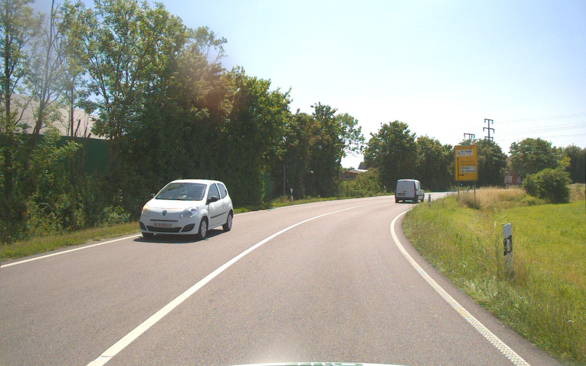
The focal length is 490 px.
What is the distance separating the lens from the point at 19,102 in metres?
14.6

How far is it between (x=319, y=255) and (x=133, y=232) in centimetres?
601

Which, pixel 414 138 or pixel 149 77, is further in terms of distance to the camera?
pixel 414 138

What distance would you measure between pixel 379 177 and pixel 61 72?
48269 mm

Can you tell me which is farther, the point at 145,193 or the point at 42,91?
the point at 145,193

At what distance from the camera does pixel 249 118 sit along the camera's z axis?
26651 mm

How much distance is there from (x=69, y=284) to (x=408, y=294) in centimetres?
486

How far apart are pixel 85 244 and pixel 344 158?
4254 centimetres

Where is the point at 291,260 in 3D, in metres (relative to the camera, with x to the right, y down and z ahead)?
(-0.13, 1.51, 9.70)

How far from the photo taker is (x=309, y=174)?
43155 mm

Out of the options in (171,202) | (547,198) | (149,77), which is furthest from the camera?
(547,198)

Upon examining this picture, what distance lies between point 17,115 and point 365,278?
11336 millimetres

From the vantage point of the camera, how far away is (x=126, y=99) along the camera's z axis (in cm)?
1930

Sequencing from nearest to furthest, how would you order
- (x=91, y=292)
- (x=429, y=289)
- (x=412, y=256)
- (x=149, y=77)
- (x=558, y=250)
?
1. (x=91, y=292)
2. (x=429, y=289)
3. (x=412, y=256)
4. (x=558, y=250)
5. (x=149, y=77)

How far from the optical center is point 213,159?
2584 centimetres

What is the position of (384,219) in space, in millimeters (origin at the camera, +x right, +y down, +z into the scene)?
(3747, 1614, 21383)

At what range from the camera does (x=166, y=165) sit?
21.2 m

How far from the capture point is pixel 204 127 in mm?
23697

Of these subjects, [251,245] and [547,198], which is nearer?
[251,245]

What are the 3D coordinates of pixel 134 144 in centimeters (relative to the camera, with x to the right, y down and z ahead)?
(-645, -133, 1952)

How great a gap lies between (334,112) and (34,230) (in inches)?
1397

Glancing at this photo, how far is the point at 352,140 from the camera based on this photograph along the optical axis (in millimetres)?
48542

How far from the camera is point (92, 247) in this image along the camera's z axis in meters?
10.9
